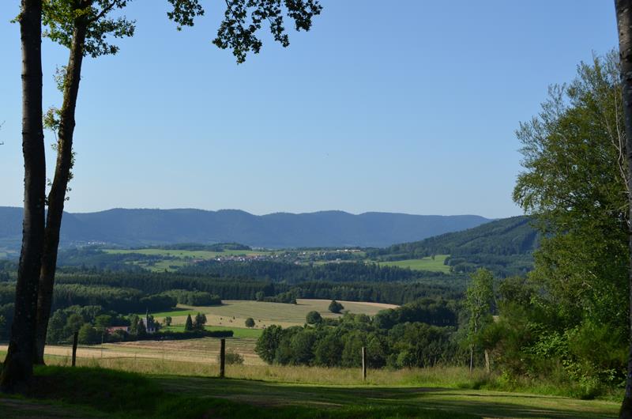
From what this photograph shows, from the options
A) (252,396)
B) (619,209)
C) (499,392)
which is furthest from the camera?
(619,209)

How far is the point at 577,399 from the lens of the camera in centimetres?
2636

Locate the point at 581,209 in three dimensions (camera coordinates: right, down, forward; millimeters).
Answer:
(13270, -20, 36156)

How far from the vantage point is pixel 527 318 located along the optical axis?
109ft

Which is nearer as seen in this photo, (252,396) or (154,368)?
(252,396)

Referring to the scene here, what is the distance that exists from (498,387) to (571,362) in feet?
11.0

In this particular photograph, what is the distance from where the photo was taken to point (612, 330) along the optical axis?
99.3 feet

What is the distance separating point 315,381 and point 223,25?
15.8m

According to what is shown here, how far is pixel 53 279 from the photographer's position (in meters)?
23.3

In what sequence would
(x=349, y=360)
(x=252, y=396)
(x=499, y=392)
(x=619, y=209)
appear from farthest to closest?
1. (x=349, y=360)
2. (x=619, y=209)
3. (x=499, y=392)
4. (x=252, y=396)

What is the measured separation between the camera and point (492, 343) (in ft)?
112

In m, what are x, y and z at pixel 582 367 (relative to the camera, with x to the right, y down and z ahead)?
(10.97, 6.49, 29.81)

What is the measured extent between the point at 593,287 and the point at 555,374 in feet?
19.0

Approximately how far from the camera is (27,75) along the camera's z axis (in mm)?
18625

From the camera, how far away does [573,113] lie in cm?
3769

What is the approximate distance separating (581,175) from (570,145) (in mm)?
1768

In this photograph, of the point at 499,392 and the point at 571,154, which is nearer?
the point at 499,392

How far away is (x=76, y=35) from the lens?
23.1 meters

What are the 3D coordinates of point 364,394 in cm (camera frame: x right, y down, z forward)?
(155, 590, 2317)

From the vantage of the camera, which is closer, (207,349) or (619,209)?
(619,209)

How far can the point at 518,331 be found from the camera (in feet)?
109

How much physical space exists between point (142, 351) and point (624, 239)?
161 feet

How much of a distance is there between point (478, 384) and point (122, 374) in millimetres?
16769
